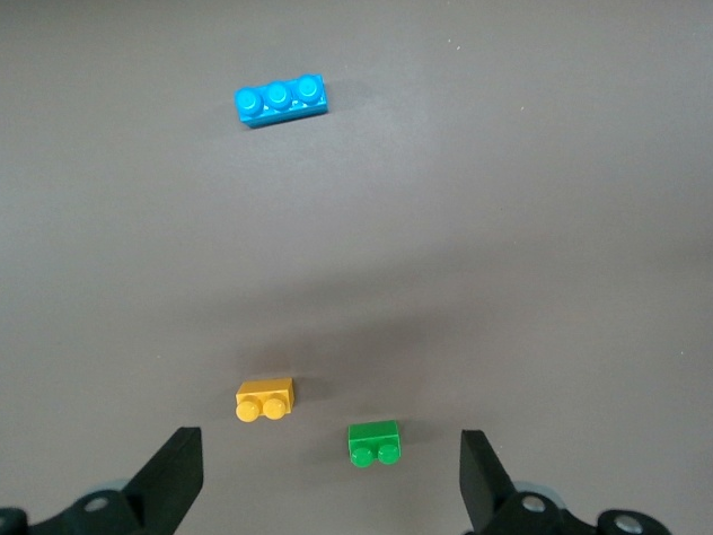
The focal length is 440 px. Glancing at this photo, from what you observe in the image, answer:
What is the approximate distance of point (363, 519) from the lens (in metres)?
0.598

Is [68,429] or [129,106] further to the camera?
[68,429]

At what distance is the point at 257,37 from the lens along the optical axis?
1.607ft

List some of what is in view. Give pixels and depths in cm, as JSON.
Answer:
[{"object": "yellow block", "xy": [266, 400], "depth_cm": 51.7}]

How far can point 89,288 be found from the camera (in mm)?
531

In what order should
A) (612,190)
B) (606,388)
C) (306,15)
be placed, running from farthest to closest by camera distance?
(606,388) → (612,190) → (306,15)

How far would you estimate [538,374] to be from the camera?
0.568 metres

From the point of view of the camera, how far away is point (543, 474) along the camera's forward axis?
0.594m

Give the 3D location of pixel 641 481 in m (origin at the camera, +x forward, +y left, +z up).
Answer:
(0.600, -0.401, -0.301)

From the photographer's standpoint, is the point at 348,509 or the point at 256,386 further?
the point at 348,509

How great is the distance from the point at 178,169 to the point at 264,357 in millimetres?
248

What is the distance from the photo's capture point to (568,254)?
54.2 centimetres

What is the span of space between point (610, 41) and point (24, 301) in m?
0.762

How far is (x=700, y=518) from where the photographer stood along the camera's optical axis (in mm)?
613

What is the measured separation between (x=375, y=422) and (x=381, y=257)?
219 mm

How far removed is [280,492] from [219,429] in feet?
0.401

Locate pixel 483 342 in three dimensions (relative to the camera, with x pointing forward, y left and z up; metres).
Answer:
(0.558, -0.163, -0.097)

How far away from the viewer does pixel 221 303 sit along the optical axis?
539 mm
